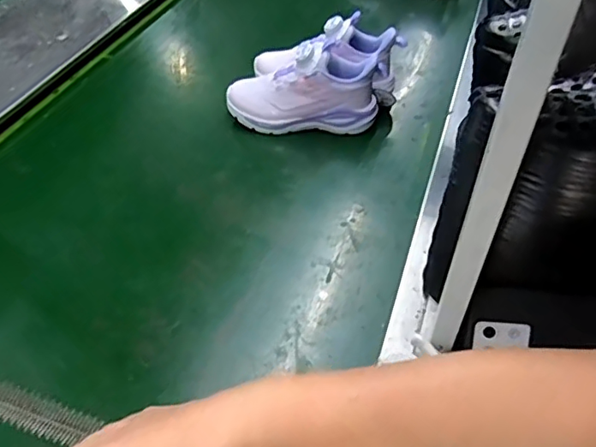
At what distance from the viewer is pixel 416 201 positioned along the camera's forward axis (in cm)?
65.9

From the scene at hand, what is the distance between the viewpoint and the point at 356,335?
21.00 inches

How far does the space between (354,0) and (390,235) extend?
73.7 centimetres

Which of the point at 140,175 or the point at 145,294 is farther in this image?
the point at 140,175

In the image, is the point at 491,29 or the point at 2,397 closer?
the point at 2,397

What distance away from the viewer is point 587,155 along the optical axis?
1.357ft

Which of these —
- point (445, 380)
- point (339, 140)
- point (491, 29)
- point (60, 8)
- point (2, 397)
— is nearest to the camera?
point (445, 380)

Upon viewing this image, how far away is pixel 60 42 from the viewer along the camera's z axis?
2.864 ft

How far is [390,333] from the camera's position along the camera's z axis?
0.522 metres

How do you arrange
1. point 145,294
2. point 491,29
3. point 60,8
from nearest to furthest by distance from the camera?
point 145,294 → point 491,29 → point 60,8

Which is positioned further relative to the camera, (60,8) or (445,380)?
(60,8)

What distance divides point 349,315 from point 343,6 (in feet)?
2.765

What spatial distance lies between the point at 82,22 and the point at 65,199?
415 millimetres

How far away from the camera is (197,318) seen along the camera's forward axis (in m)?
0.544

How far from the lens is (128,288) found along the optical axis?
1.884 ft

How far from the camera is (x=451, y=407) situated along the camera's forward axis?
0.286 m

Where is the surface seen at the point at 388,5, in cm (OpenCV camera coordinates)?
(19.1, -46.2, 116.8)

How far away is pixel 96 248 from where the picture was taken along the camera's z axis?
2.003 feet

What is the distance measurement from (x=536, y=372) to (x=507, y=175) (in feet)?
0.397

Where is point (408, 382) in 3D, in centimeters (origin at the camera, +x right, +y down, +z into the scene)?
(5.9, 8.4, 29.3)

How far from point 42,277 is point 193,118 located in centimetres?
30.0

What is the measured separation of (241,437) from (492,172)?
0.219 meters

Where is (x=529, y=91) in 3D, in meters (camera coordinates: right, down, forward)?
(0.128, -0.073, 0.304)
